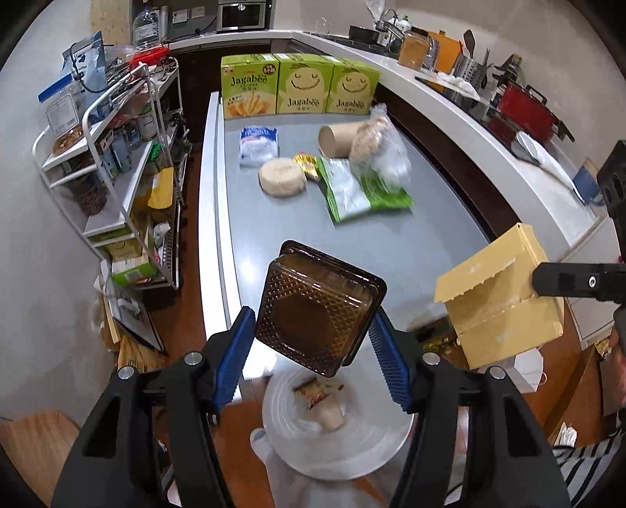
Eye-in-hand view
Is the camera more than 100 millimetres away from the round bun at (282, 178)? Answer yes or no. Yes.
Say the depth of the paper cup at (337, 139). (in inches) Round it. 12 inches.
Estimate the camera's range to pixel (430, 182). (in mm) 351 millimetres.
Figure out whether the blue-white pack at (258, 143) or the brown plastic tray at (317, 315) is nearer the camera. The brown plastic tray.
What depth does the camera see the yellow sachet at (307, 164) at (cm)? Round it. 30 centimetres.
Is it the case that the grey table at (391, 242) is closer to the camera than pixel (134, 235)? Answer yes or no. Yes.
